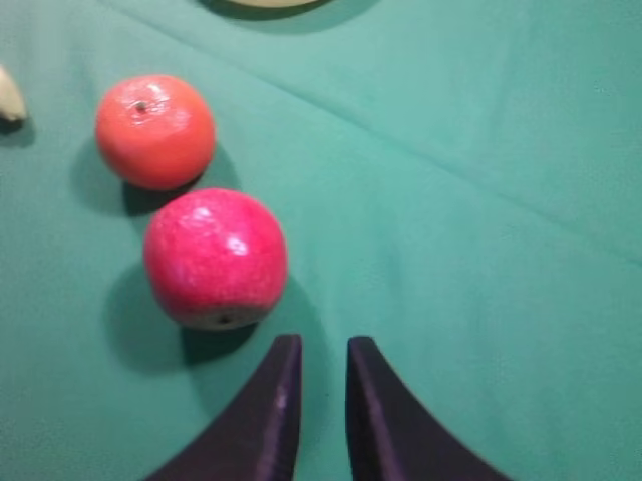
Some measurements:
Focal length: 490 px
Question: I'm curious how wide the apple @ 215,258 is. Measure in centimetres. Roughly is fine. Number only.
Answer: 8

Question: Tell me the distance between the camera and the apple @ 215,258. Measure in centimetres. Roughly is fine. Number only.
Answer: 25

